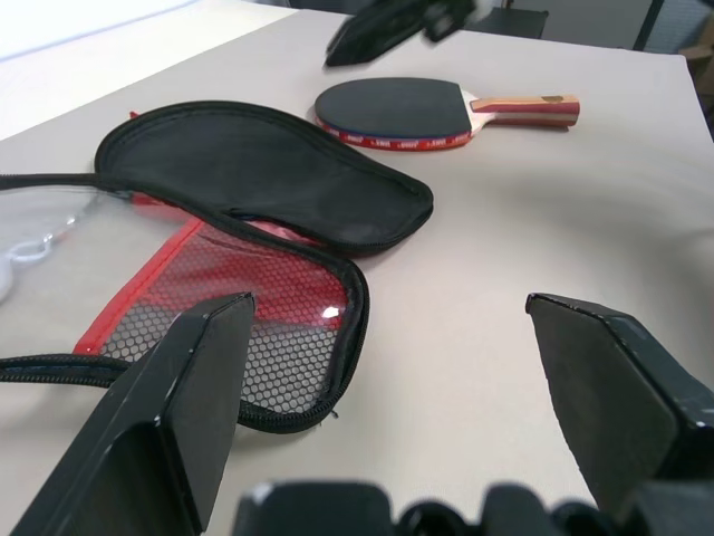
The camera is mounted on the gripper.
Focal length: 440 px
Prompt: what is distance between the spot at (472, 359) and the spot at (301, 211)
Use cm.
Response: Best guess: 14.4 cm.

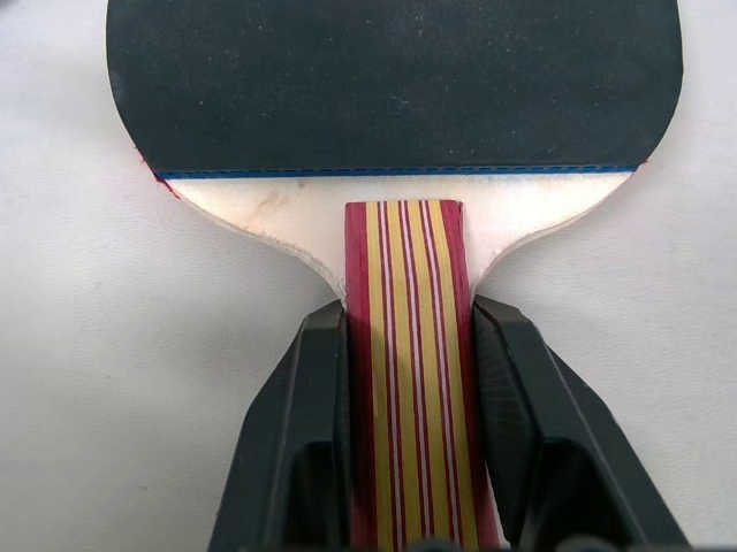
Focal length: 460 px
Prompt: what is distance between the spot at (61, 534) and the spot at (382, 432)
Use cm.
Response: Best guess: 7.3 cm.

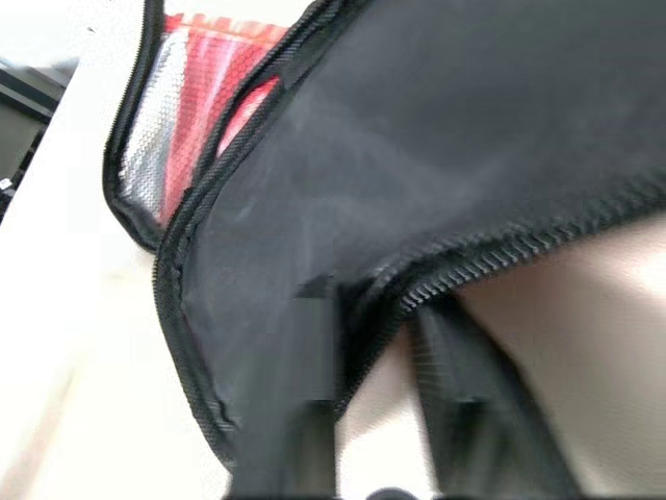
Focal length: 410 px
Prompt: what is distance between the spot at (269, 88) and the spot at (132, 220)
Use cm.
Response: Best guess: 10.7 cm.

